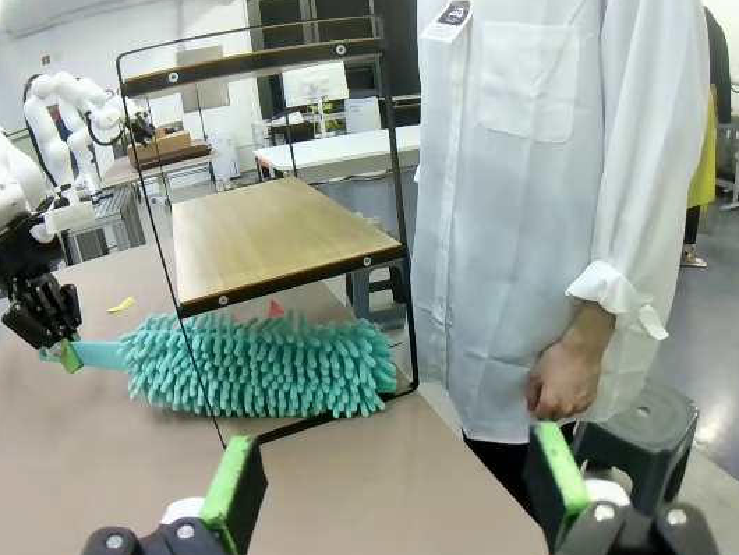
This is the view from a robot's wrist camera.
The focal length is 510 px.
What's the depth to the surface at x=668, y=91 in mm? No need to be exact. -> ~394 millimetres
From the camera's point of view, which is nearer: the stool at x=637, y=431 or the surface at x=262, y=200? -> the surface at x=262, y=200
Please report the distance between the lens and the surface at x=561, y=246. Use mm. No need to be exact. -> ~543 millimetres
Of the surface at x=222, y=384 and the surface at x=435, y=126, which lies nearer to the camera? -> the surface at x=222, y=384
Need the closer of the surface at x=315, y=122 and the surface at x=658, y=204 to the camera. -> the surface at x=658, y=204
